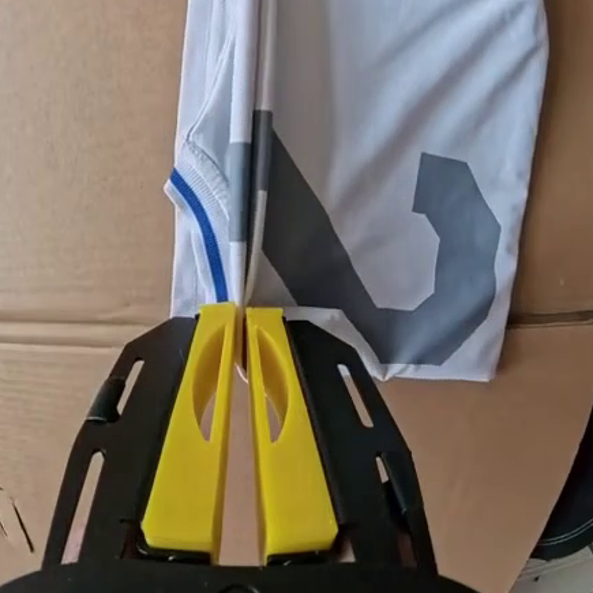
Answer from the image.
Tell me if pixel column 453, row 518 is nearer to the camera than 30 centimeters. Return a boolean. Answer: False
Find the jersey and give the pixel. Not visible? Then just say not visible. Answer: column 398, row 53
